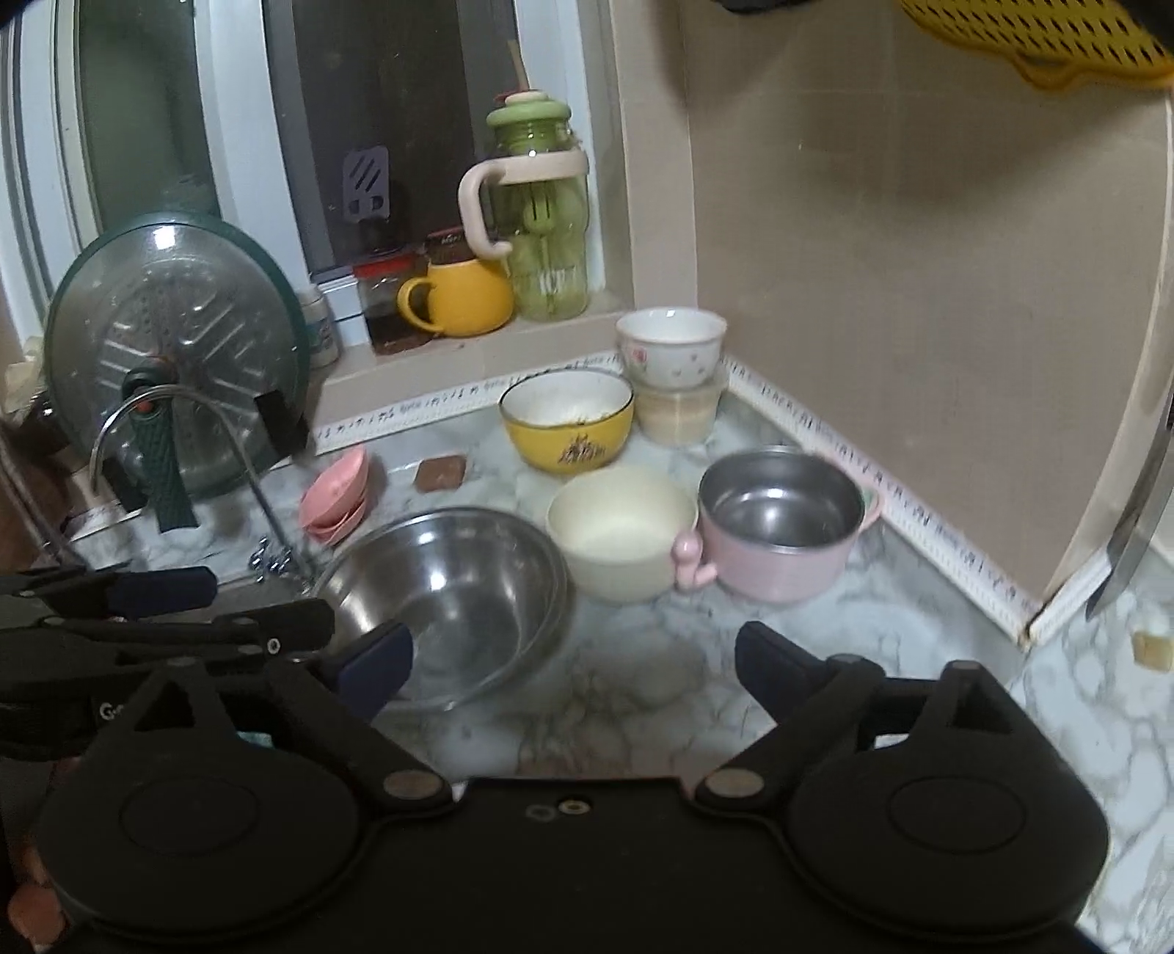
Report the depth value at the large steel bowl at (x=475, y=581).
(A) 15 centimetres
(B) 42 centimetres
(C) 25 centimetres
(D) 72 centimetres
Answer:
(B) 42 centimetres
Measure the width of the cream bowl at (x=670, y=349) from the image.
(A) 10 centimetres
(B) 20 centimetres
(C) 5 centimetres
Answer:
(A) 10 centimetres
